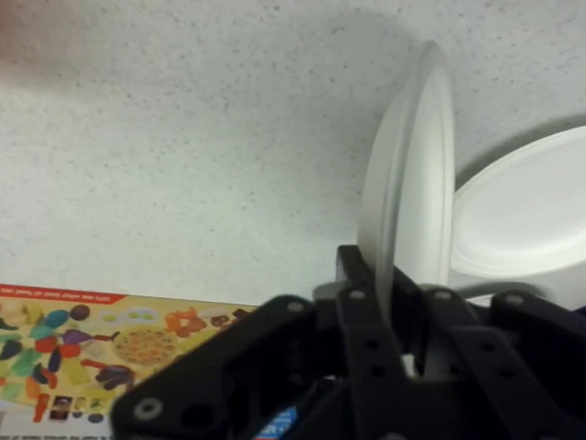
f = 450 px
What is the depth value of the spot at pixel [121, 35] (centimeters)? 22.4 cm
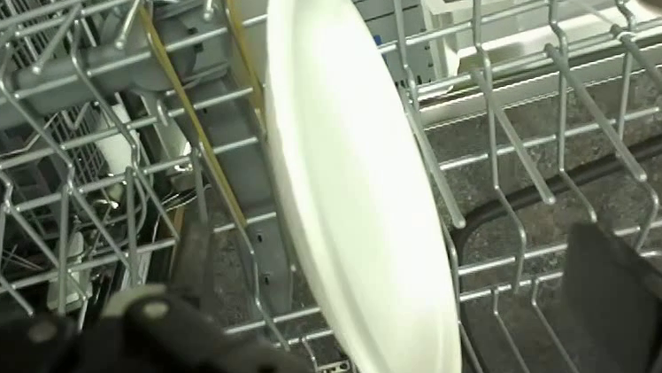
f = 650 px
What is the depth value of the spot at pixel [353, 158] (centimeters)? 27.6 cm
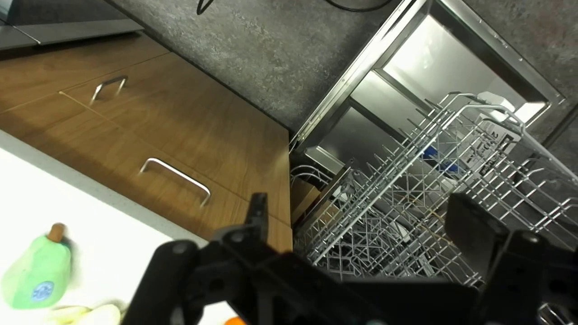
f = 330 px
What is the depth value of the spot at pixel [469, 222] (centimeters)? 14.0 cm
